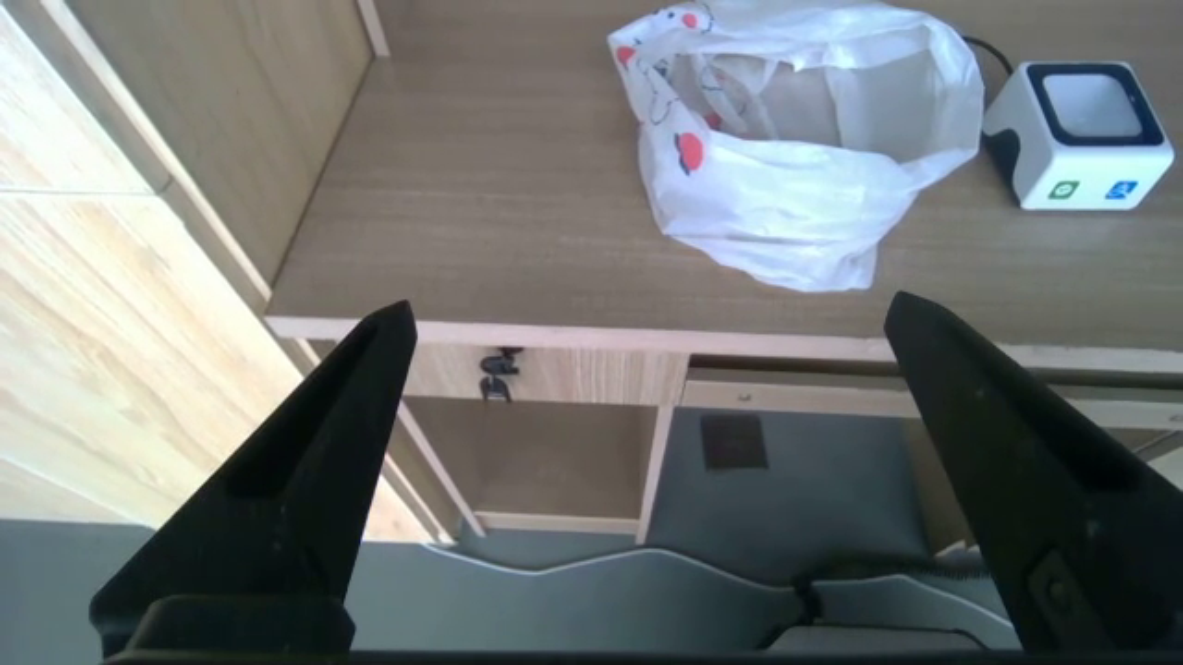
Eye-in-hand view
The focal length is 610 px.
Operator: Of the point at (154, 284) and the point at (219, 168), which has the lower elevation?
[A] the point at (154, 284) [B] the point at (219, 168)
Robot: A
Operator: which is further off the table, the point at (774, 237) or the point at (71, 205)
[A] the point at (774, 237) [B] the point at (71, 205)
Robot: B
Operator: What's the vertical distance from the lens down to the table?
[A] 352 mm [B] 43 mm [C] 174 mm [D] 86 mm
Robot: A
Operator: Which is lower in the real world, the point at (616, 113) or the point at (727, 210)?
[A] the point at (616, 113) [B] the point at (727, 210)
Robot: A
